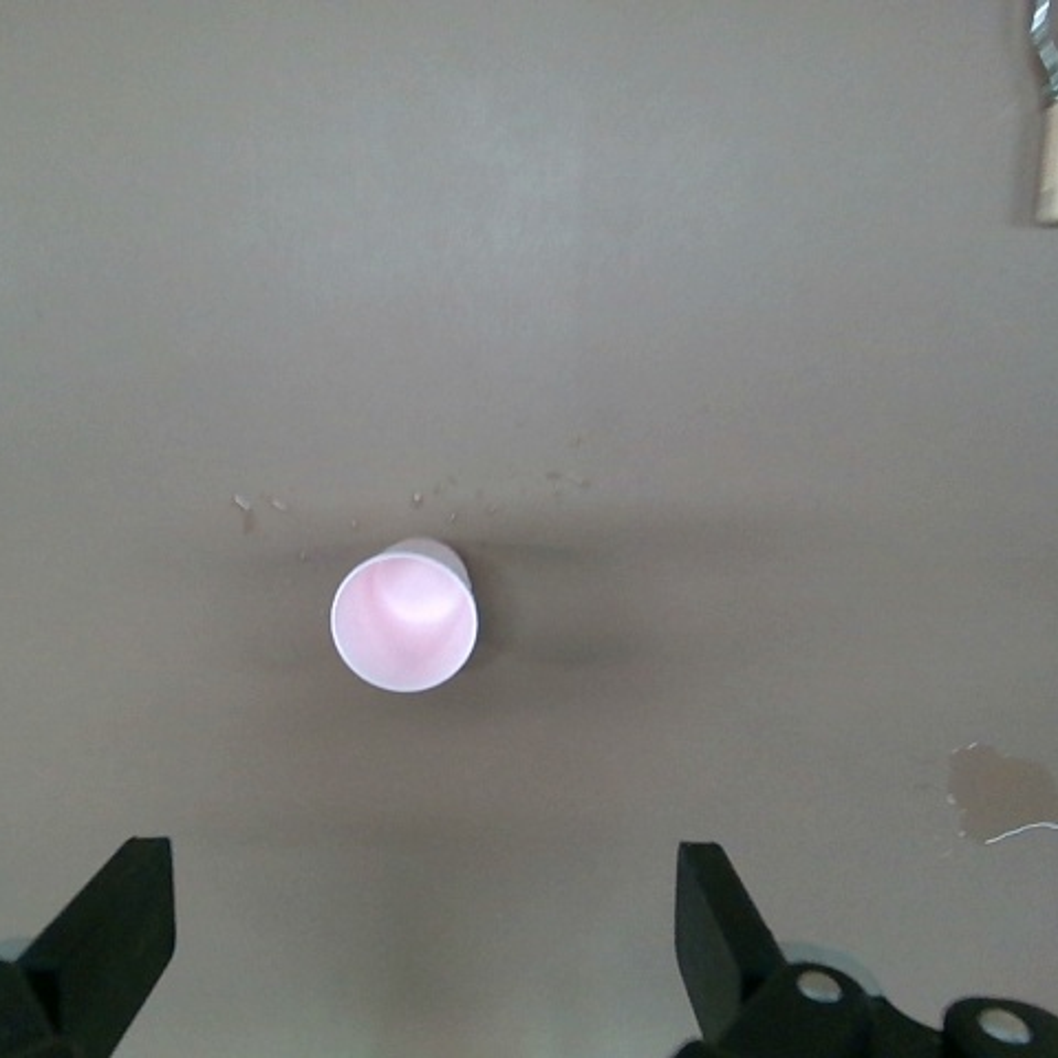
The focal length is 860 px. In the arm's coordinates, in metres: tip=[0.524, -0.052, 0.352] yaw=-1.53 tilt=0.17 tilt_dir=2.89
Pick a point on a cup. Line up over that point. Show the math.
Cup: at (404, 607)
Where the gripper would land: (494, 494)
Gap right in the picture ≈ -0.055 m
Gap up in the picture ≈ -0.063 m
Picture right, in the arm's axes = (cos(yaw), sin(yaw)) = (cos(-1.53), sin(-1.53)) = (0.041, -0.999)
Picture up, in the arm's axes = (-sin(yaw), cos(yaw)) = (0.999, 0.041)
Move = gap right × picture right + gap up × picture up = -0.055 × (0.041, -0.999) + (-0.063) × (0.999, 0.041) = (-0.065, 0.052) m
New position = tip + move = (0.524, -0.052) + (-0.065, 0.052) = (0.459, 0.000) m
Distance to move = √((-0.065)² + 0.052²) = 0.083 m
Lined up to begin with (within 0.02 m)? 0.083 ≥ 0.02, so no
